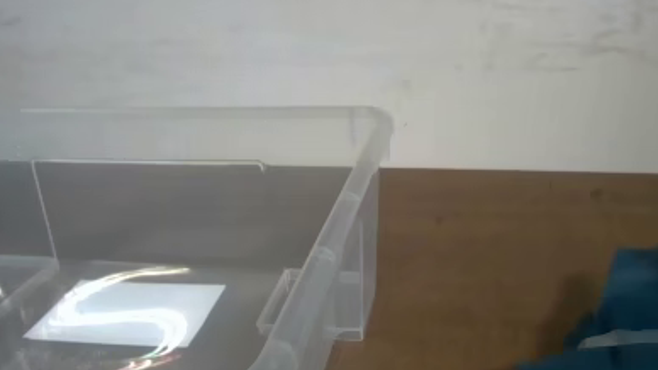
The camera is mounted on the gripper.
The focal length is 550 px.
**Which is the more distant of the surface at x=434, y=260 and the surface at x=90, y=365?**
the surface at x=434, y=260

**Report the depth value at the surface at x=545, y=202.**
about 20.2 in

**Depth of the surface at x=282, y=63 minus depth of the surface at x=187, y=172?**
about 7.1 in

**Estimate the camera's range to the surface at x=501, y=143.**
about 23.0 in

